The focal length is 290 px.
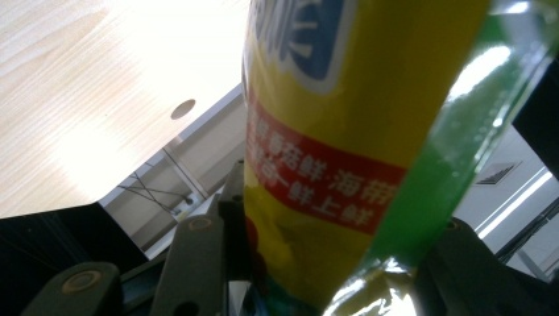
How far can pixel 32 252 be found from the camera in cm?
157.0

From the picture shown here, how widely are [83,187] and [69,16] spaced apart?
1.391ft

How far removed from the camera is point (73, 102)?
0.306 meters

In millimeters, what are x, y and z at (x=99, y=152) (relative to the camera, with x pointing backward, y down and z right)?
(-460, -9, -289)

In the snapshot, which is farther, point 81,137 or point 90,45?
point 81,137

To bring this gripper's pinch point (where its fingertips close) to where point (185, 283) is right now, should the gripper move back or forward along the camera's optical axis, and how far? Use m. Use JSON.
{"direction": "back", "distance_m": 0.057}

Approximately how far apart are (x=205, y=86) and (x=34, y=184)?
0.294m

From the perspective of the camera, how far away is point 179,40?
33.5cm

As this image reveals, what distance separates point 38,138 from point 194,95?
0.243 m

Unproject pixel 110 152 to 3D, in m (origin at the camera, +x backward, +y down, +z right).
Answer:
(-0.485, -0.010, -0.287)

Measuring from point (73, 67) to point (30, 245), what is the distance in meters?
1.857

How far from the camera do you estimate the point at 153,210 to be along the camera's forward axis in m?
2.504

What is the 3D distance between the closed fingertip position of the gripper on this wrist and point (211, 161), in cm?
252.8

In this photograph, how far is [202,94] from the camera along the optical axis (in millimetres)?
533

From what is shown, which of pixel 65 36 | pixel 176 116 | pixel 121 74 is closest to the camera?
pixel 65 36

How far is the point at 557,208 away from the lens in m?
2.544

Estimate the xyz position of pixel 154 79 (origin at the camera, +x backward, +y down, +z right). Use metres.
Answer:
(-0.376, -0.103, -0.163)

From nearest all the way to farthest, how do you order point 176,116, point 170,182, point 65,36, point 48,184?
1. point 65,36
2. point 48,184
3. point 176,116
4. point 170,182

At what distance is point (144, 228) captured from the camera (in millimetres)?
2508

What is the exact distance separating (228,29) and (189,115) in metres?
0.244

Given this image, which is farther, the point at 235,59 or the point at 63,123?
the point at 235,59

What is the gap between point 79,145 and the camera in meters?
0.396

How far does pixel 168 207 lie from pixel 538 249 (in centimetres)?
324.0

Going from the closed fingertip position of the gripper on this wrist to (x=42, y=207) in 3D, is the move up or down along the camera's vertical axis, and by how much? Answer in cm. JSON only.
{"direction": "down", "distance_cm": 8.0}

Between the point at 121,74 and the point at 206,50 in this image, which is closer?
the point at 121,74

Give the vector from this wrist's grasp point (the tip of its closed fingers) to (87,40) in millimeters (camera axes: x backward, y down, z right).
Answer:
(-134, -109, -175)

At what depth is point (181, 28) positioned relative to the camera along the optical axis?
1.044ft
